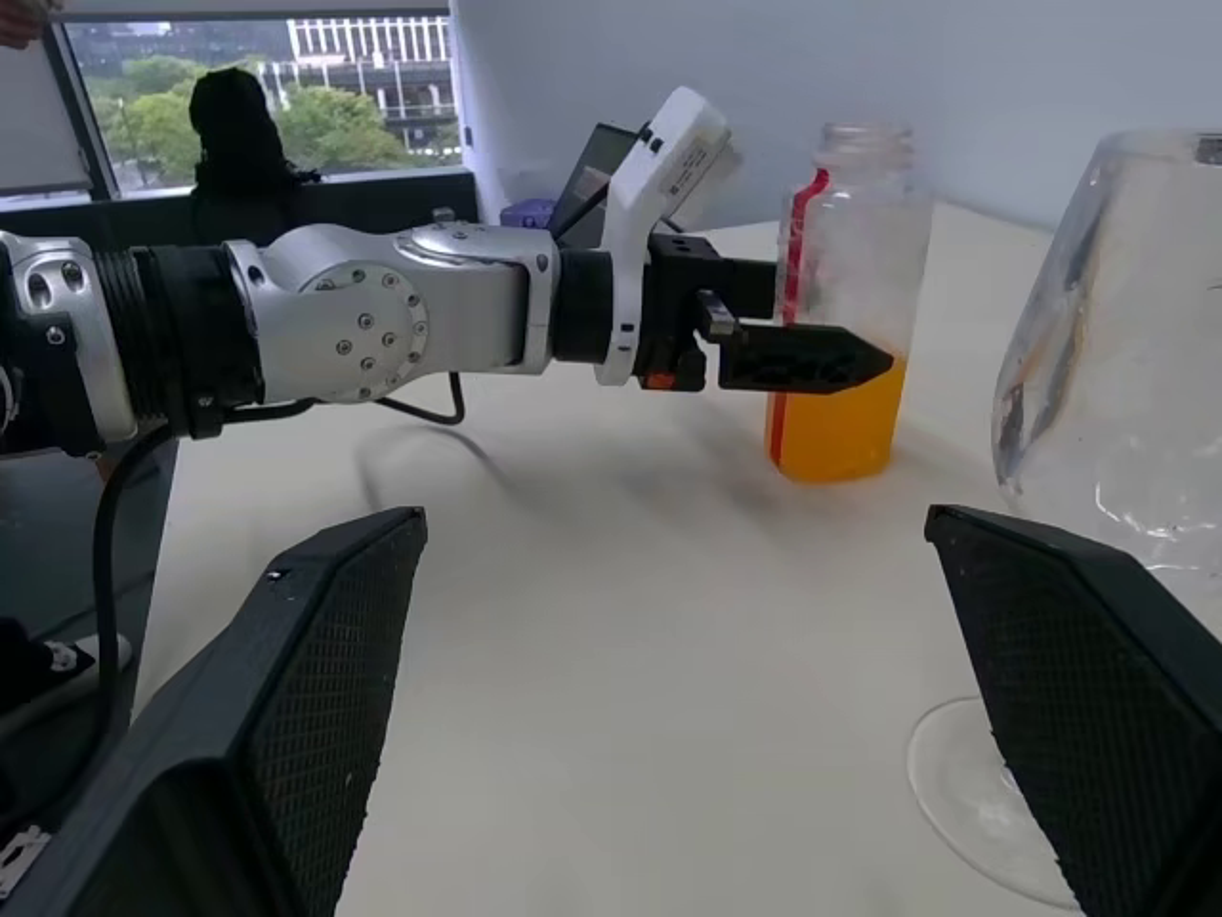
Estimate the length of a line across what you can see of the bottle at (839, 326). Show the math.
Real size ≈ 15.5 cm
Edges: (813, 482), (873, 124)
Size in pixels = √((873 - 813)² + (482 - 124)²) = 363 px
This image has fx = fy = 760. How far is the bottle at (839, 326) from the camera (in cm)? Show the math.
Distance from the camera = focal length × real size / size in pixels = 760 × 15.5 / 363 = 32.5 cm
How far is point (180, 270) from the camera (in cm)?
25.4
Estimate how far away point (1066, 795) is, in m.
0.074
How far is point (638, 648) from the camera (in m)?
0.270
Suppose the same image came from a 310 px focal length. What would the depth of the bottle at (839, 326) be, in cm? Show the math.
Distance from the camera = focal length × real size / size in pixels = 310 × 15.5 / 363 = 13.2 cm
